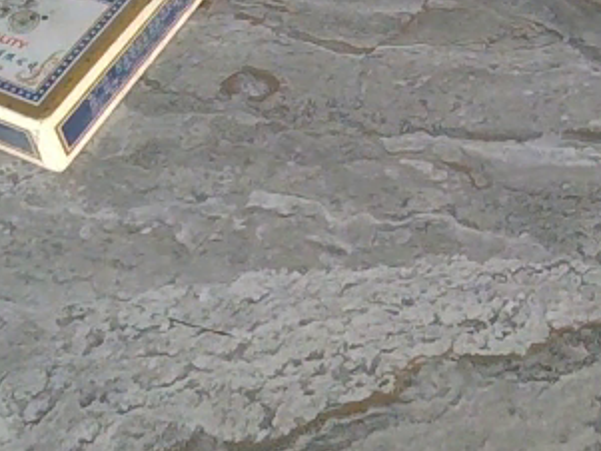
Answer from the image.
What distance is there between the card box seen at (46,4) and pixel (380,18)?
around 9 centimetres
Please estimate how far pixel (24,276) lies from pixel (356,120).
around 8 centimetres
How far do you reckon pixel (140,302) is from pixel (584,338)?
around 9 centimetres
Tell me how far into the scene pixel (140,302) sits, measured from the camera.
around 17 centimetres
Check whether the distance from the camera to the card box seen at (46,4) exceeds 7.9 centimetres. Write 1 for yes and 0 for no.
1
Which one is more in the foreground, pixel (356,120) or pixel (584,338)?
pixel (584,338)
